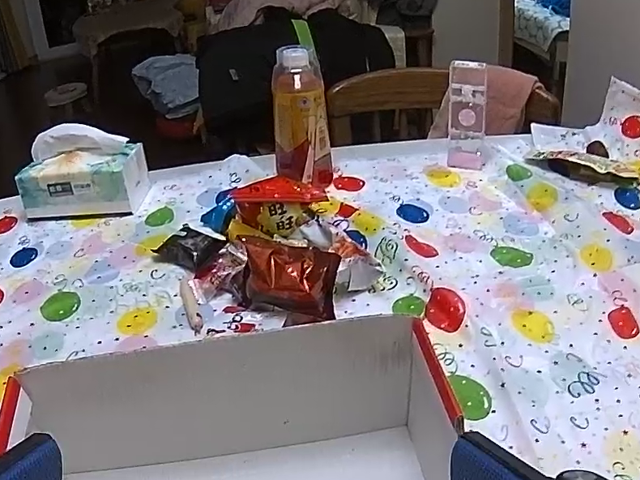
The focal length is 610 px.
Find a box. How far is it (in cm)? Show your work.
Location: (76, 183)
Edge pixels: (78, 150), (87, 214)
Span in pixels = √((87 - 78)² + (214 - 150)²) = 65 px
Real span ≈ 8.5 cm
Depth = focal length · real span / span in pixels = 610 · 8.5 / 65 = 79.8 cm
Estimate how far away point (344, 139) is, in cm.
111.8
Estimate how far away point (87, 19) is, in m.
3.624
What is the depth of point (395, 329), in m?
0.392
